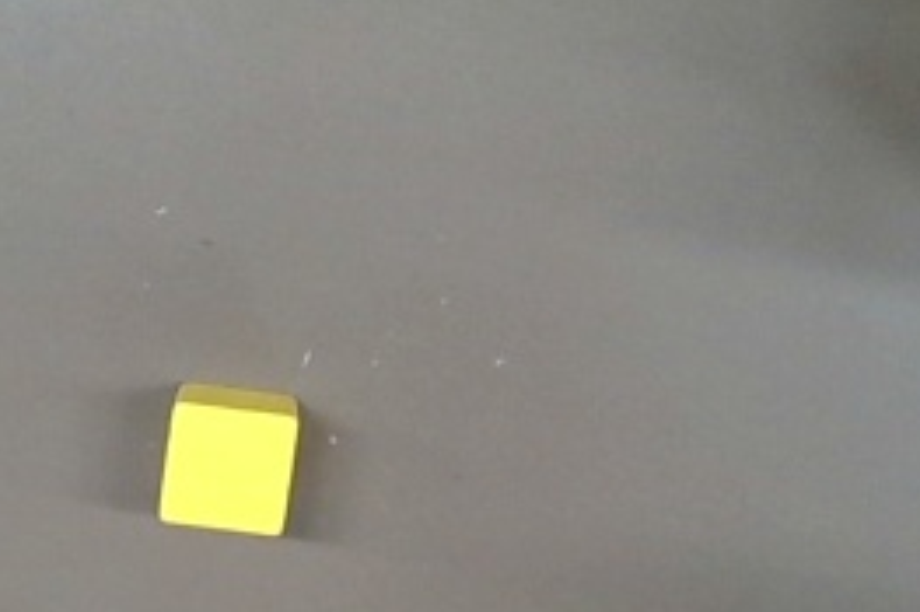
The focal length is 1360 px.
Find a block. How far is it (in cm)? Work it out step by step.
Position in the image: (229, 456)
Endpoints: (220, 530), (239, 388)
Apparent size = √((239 - 220)² + (530 - 388)²) = 143 px
Physical size ≈ 5.8 cm
Depth = focal length · physical size / apparent size = 1360 · 5.8 / 143 = 55.2 cm
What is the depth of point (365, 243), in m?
0.568
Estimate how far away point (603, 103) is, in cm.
55.6
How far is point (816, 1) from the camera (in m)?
0.548
